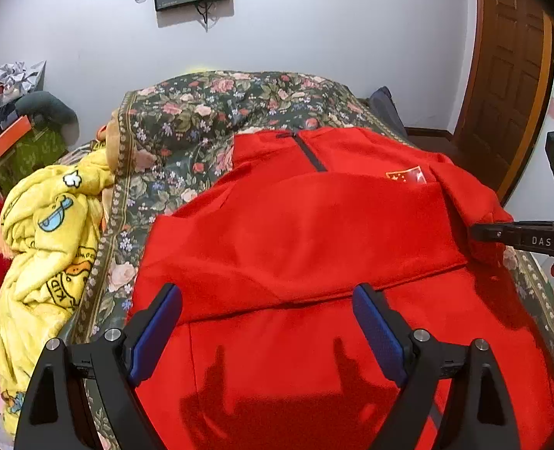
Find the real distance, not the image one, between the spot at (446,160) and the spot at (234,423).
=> Approx. 44.7 cm
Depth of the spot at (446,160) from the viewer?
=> Approx. 31.5 cm
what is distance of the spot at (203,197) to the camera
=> Approx. 38.2 cm
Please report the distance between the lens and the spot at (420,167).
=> Approx. 27.8 cm
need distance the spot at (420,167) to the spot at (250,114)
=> Approx. 39.3 cm
